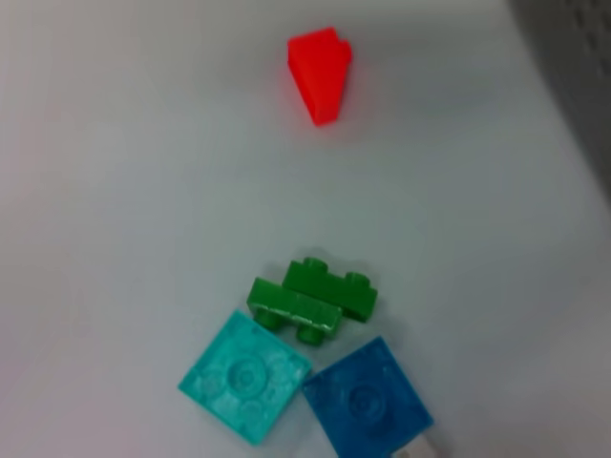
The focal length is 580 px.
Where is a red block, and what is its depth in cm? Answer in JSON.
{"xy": [319, 56], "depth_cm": 21.6}
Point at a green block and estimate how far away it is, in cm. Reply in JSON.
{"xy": [308, 277], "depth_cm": 19.2}
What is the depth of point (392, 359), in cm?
18.6
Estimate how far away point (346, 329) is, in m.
0.199
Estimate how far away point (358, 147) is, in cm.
22.4
